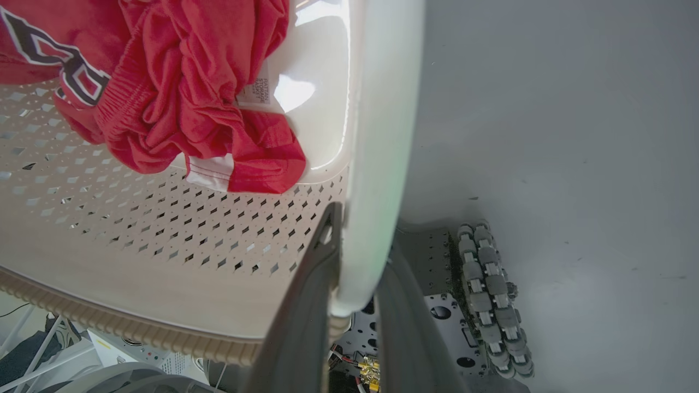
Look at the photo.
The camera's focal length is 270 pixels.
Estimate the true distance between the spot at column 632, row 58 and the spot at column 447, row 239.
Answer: 29.8 cm
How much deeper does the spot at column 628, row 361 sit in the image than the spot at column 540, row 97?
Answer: 11.1 cm
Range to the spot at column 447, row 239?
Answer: 38.0 cm
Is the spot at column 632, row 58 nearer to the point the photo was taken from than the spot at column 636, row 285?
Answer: Yes
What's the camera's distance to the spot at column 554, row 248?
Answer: 39.1 cm
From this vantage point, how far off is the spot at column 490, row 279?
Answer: 30.5 cm
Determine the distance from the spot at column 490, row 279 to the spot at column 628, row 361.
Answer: 40.0 cm
